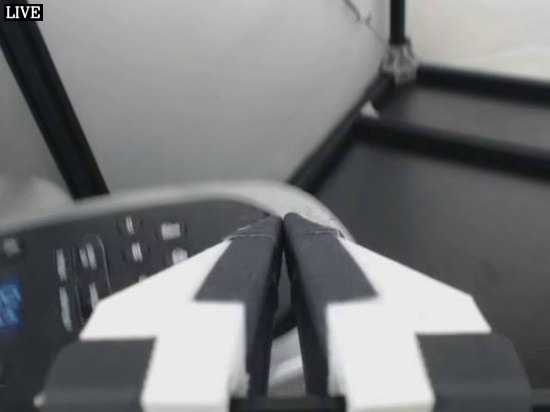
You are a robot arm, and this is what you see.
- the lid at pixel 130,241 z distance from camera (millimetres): 187
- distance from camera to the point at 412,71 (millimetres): 770
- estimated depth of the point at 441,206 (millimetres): 588
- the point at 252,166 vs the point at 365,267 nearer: point at 365,267
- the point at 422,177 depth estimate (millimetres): 626
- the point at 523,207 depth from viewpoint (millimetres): 571
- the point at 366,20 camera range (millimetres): 677
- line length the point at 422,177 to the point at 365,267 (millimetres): 562
